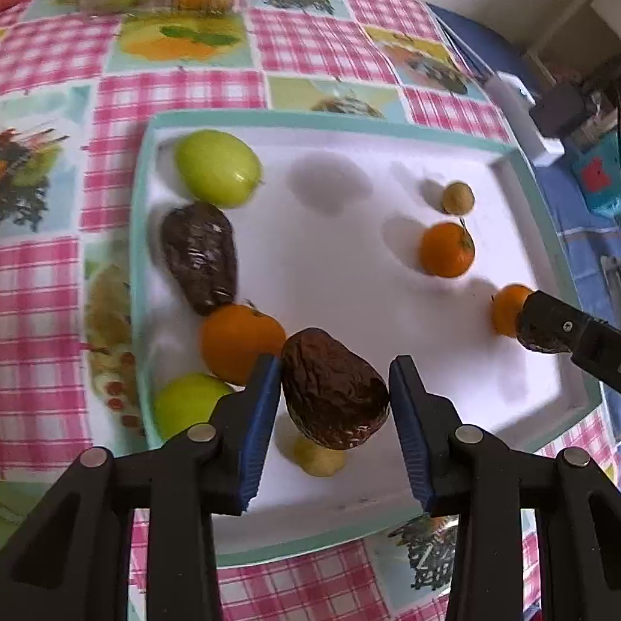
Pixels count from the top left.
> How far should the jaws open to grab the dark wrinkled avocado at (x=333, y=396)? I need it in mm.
41 millimetres.
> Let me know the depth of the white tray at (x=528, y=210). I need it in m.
0.280 metres.
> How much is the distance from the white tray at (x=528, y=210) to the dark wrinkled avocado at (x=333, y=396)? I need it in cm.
25.5 centimetres.
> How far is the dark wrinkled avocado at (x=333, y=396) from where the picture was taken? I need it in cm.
11.0 centimetres.
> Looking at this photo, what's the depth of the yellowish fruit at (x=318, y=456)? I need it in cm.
15.1 centimetres.
